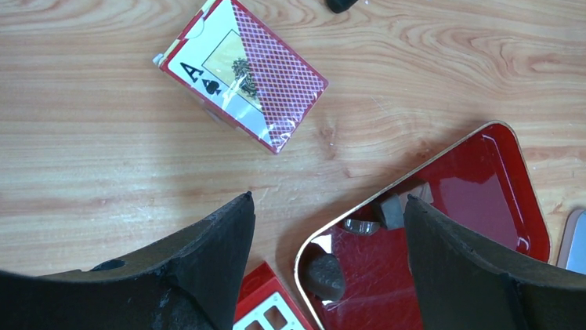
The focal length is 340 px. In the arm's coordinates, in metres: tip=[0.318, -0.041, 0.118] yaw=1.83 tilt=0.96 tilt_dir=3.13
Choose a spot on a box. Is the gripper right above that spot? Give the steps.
Box: at (253, 82)
Where the gripper would land: (276, 187)
Gap right in the picture: about -0.022 m
Gap up in the picture: about 0.070 m
Picture right, in the arm's axes = (cos(yaw), sin(yaw)) = (cos(1.83), sin(1.83)) = (-0.256, 0.967)
Picture up, in the arm's axes = (-sin(yaw), cos(yaw)) = (-0.967, -0.256)
Move = gap right * picture right + gap up * picture up = -0.022 * (-0.256, 0.967) + 0.070 * (-0.967, -0.256) = (-0.062, -0.039) m
Goal = tip + move = (0.318, -0.041) + (-0.062, -0.039) = (0.256, -0.080) m
Length of the move = sqrt((-0.062)^2 + (-0.039)^2) = 0.073 m
Lined up (within 0.02 m)? 0.073 >= 0.02, so no
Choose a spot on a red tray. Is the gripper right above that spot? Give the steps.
Red tray: at (476, 176)
Where the gripper would land: (276, 187)
Gap right in the picture: about 0.191 m
Gap up in the picture: about 0.008 m
Picture right, in the arm's axes = (cos(yaw), sin(yaw)) = (cos(1.83), sin(1.83)) = (-0.256, 0.967)
Picture up, in the arm's axes = (-sin(yaw), cos(yaw)) = (-0.967, -0.256)
Move = gap right * picture right + gap up * picture up = 0.191 * (-0.256, 0.967) + 0.008 * (-0.967, -0.256) = (-0.057, 0.183) m
Goal = tip + move = (0.318, -0.041) + (-0.057, 0.183) = (0.261, 0.142) m
Length of the move = sqrt((-0.057)^2 + 0.183^2) = 0.192 m
Lined up (within 0.02 m)? 0.192 >= 0.02, so no
